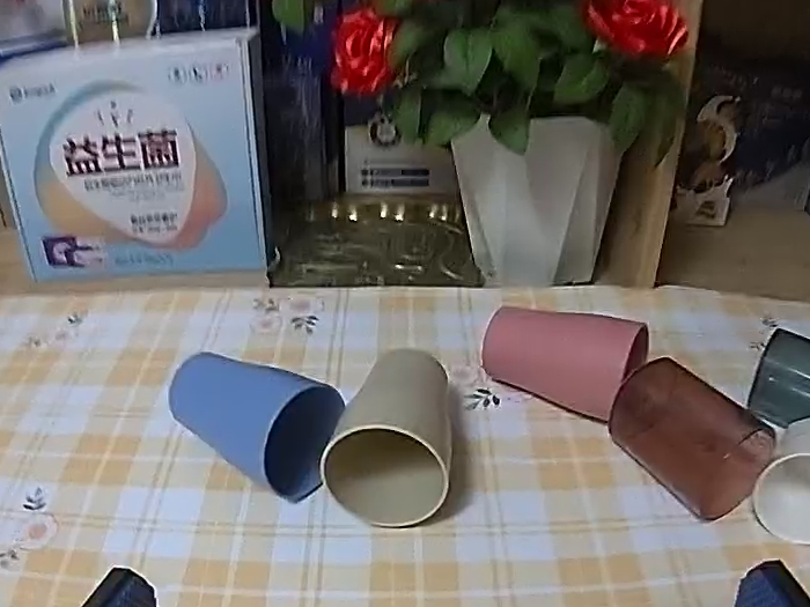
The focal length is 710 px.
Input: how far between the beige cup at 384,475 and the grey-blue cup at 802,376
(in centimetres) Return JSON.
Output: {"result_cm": 30.4}
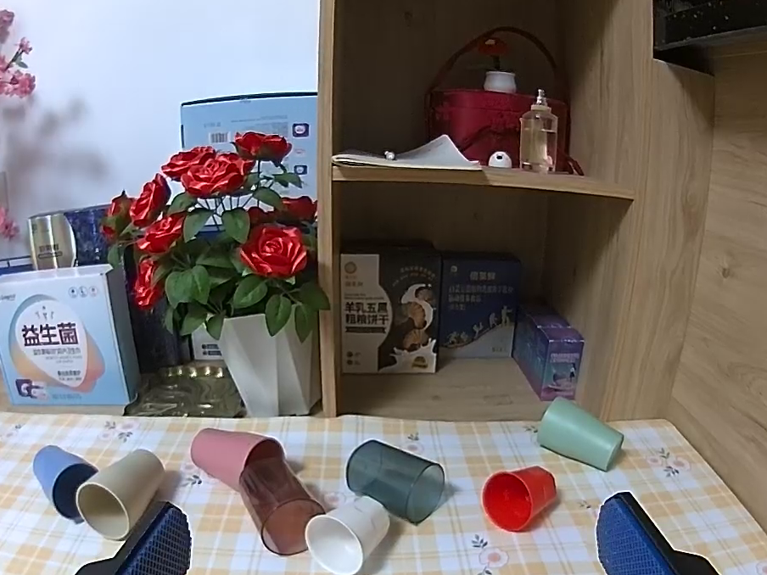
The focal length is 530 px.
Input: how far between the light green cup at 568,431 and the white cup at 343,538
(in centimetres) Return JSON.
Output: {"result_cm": 34.0}
